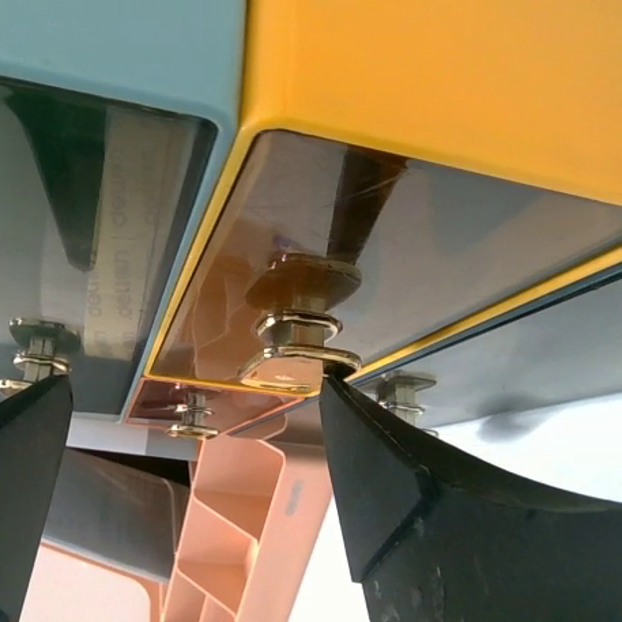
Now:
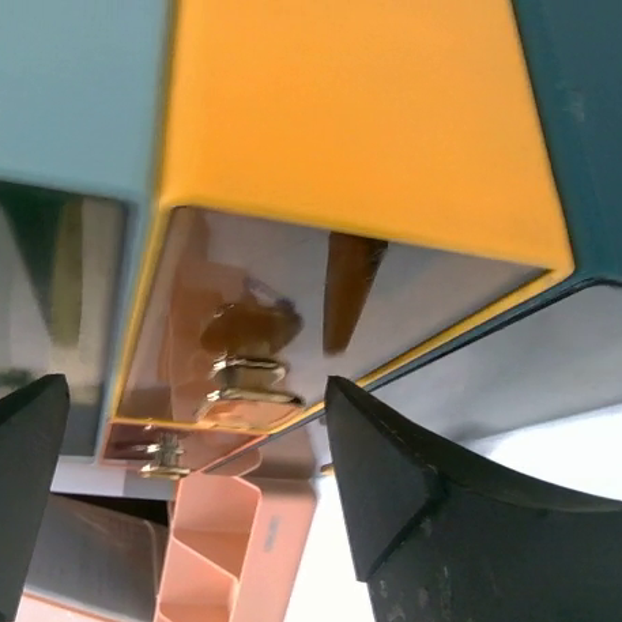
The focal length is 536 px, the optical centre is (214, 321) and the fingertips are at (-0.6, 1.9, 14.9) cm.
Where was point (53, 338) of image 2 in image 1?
[92, 290]
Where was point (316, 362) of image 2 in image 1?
[372, 325]
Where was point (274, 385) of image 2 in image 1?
[326, 343]
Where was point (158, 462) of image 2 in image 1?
[186, 422]
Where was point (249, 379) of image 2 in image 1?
[301, 336]
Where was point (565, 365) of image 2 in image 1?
out of view
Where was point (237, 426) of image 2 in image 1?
[283, 385]
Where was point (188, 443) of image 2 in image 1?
[217, 404]
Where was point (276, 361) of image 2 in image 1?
[331, 318]
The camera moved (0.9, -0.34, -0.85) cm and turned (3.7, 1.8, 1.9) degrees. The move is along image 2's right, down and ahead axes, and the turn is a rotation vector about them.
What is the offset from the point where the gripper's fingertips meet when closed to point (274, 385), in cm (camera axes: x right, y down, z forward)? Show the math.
Match in image 1: (326, 343)
Lens distortion: small
Corrected for the turn = (326, 343) rotated by (-3.7, -1.8, -1.9) degrees = (310, 374)
Parallax in x = 310 − 274 = 36 px
Pixels from centre = 310 − 214 = 96 px
Depth = (focal length × move right − pixels from centre × move ahead) / parallax = (536 × 0.9 − 96 × (-0.85)) / 36 = (482.4 − (-81.6)) / 36 = 564 / 36 = 15.7 cm
Right of the camera = (x − centre x) × depth / focal length = (274 − 214) × 15.7 / 536 = 1.8 cm
Down from the camera = (y − centre y) × depth / focal length = (385 − 321) × 15.7 / 536 = 1.9 cm
Offset = (right, down, depth) − fingertips = (1.8, 1.9, 15.7) − (-0.6, 1.9, 14.9) = (2.4, 0.0, 0.8) cm
Is that point where the fingertips would close? maybe
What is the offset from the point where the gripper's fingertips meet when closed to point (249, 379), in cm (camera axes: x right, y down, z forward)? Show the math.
Match in image 1: (301, 336)
Lens distortion: small
Corrected for the turn = (301, 336) rotated by (-3.7, -1.8, -1.9) degrees = (285, 368)
Parallax in x = 285 − 249 = 36 px
Pixels from centre = 285 − 214 = 71 px
Depth = (focal length × move right − pixels from centre × move ahead) / parallax = (536 × 0.9 − 71 × (-0.85)) / 36 = (482.4 − (-60.35)) / 36 = 542.75 / 36 = 15.1 cm
Right of the camera = (x − centre x) × depth / focal length = (249 − 214) × 15.1 / 536 = 1.0 cm
Down from the camera = (y − centre y) × depth / focal length = (379 − 321) × 15.1 / 536 = 1.6 cm
Offset = (right, down, depth) − fingertips = (1.0, 1.6, 15.1) − (-0.6, 1.9, 14.9) = (1.6, -0.3, 0.2) cm
Is that point where the fingertips would close? yes
